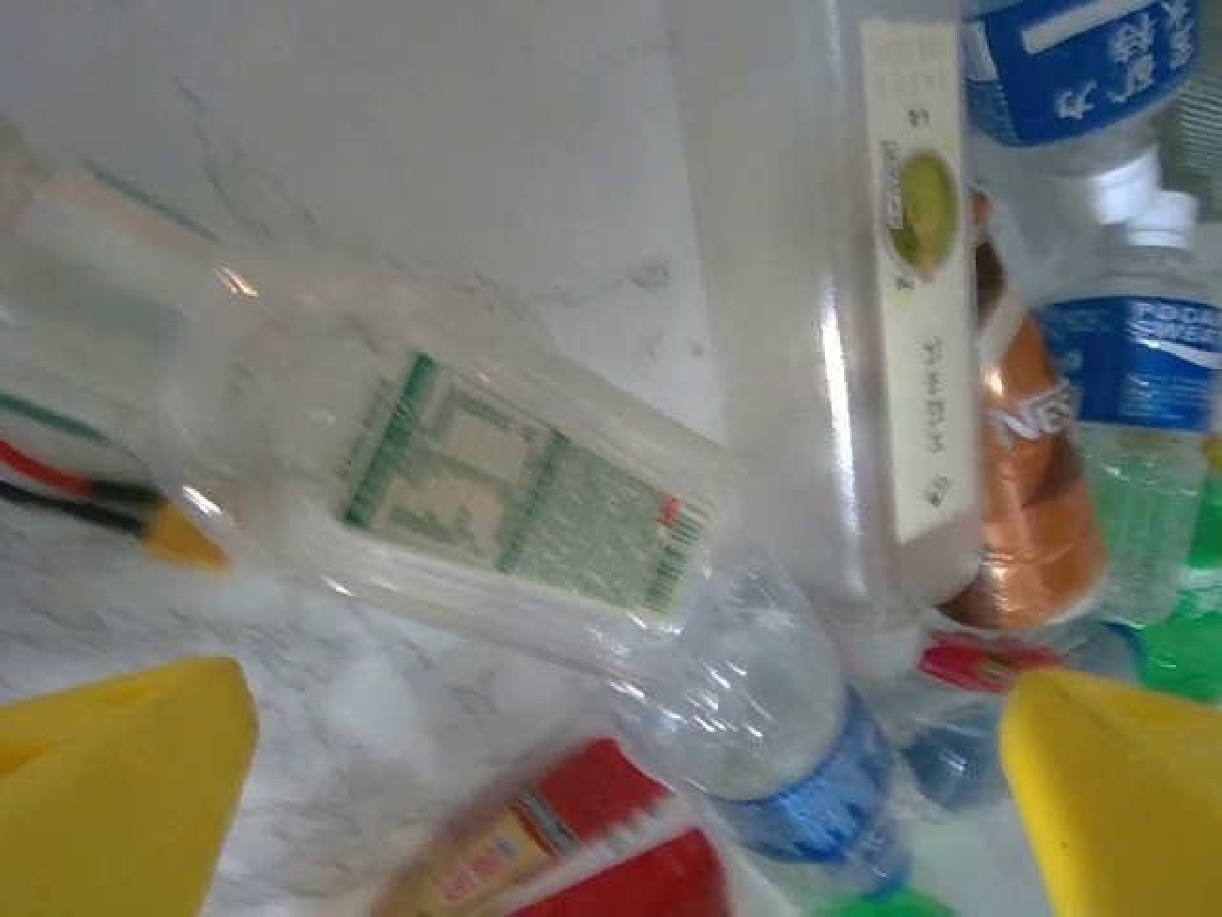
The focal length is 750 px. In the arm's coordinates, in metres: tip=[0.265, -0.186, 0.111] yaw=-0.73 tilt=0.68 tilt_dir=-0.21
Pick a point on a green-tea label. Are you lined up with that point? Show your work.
Green-tea label: at (447, 472)
Where the gripper would land if lowered straight down: (475, 584)
Offset right in the image ≈ -0.005 m
Offset up in the image ≈ 0.020 m
Image right, in the arm's axes = (cos(yaw), sin(yaw)) = (cos(-0.73), sin(-0.73)) = (0.745, -0.667)
Image up, in the arm's axes = (-sin(yaw), cos(yaw)) = (0.667, 0.745)
Move = offset right × image right + offset up × image up = -0.005 × (0.745, -0.667) + 0.020 × (0.667, 0.745) = (0.010, 0.018) m
Goal = tip + move = (0.265, -0.186) + (0.010, 0.018) = (0.275, -0.168) m
Distance to move = √(0.010² + 0.018²) = 0.021 m
Lined up (within 0.02 m)? 0.021 ≥ 0.02, so no
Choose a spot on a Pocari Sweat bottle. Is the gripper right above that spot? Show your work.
Pocari Sweat bottle: at (1131, 323)
Where the gripper would land if lowered straight down: (475, 584)
Offset right in the image ≈ 0.255 m
Offset up in the image ≈ 0.043 m
Image right, in the arm's axes = (cos(yaw), sin(yaw)) = (cos(-0.73), sin(-0.73)) = (0.745, -0.667)
Image up, in the arm's axes = (-sin(yaw), cos(yaw)) = (0.667, 0.745)
Move = offset right × image right + offset up × image up = 0.255 × (0.745, -0.667) + 0.043 × (0.667, 0.745) = (0.219, -0.138) m
Goal = tip + move = (0.265, -0.186) + (0.219, -0.138) = (0.484, -0.324) m
Distance to move = √(0.219² + (-0.138)²) = 0.259 m
Lined up (within 0.02 m)? 0.259 ≥ 0.02, so no
